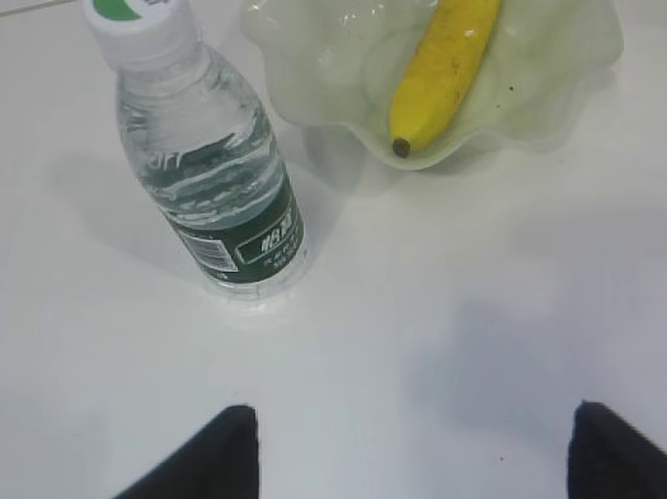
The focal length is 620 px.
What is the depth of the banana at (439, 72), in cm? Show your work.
Actual span ~ 3.9 cm
Endpoints: (412, 59), (469, 88)
Span in pixels = sqrt((469 - 412)**2 + (88 - 59)**2) = 64 px
Depth = focal length * actual span / span in pixels = 620 * 3.9 / 64 = 37.8 cm
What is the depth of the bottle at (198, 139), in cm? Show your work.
Actual span ~ 5.6 cm
Endpoints: (131, 164), (266, 116)
Span in pixels = sqrt((266 - 131)**2 + (164 - 116)**2) = 143 px
Depth = focal length * actual span / span in pixels = 620 * 5.6 / 143 = 24.3 cm
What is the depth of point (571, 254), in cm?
35.5
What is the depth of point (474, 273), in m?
0.35
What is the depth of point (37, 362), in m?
0.33
